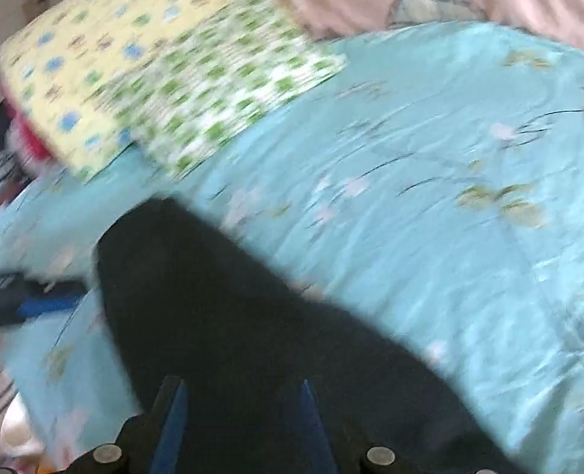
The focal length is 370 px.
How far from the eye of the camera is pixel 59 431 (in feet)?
0.790

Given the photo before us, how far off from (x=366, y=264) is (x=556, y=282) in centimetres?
14.1

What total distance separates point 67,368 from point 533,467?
38.2 centimetres

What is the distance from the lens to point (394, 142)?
374 mm

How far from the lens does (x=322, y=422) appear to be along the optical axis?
88 mm

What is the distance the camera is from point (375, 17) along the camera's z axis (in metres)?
0.537

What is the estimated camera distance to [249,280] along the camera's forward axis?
27.5cm

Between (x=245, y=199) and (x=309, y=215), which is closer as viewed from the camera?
(x=309, y=215)

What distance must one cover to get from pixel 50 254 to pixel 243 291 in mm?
395

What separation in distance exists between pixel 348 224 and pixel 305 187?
0.085m

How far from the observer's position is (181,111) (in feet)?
1.682

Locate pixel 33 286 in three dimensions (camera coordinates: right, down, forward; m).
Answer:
(-0.198, 0.033, 0.232)

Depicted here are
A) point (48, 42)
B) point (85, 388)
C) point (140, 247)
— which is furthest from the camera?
point (48, 42)

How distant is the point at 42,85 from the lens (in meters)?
0.486

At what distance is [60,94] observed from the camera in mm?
497

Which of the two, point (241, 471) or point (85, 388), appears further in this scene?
point (85, 388)

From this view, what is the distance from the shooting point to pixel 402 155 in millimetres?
355

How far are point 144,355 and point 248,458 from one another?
0.127m

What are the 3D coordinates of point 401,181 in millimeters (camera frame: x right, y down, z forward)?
(100, -52, 324)

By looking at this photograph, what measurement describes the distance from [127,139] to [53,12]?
0.359m

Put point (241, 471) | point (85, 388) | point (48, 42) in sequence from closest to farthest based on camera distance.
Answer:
point (241, 471) → point (85, 388) → point (48, 42)

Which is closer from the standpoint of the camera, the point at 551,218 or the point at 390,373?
the point at 390,373

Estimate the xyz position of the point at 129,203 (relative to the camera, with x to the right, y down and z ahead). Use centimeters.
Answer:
(-24.1, -5.6, 51.6)
